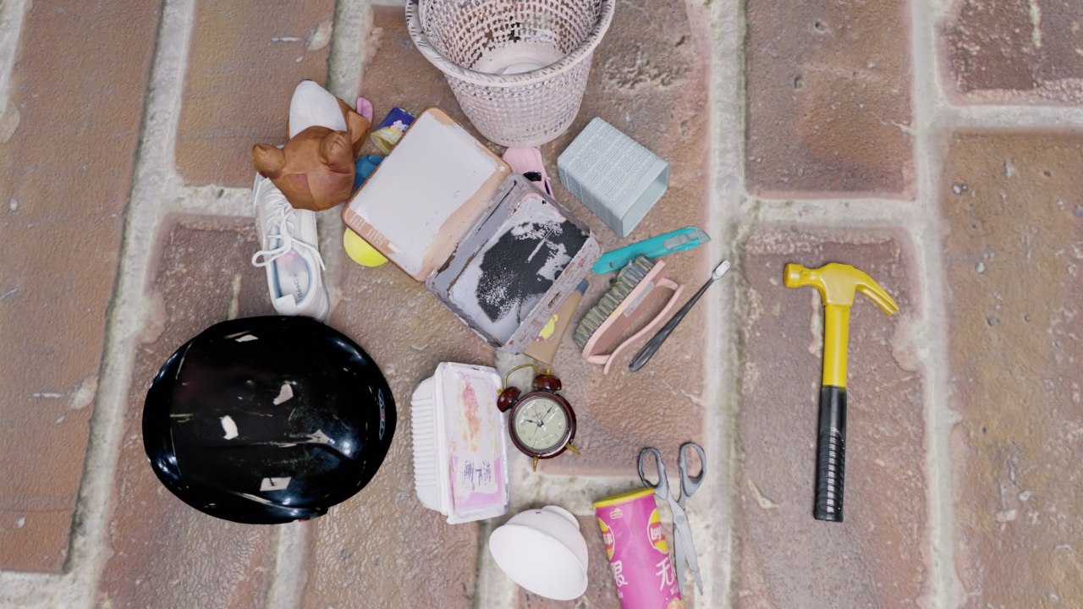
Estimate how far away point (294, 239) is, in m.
0.916
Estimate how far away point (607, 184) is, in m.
0.899
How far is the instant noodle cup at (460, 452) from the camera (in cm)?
88.3
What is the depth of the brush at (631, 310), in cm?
92.1
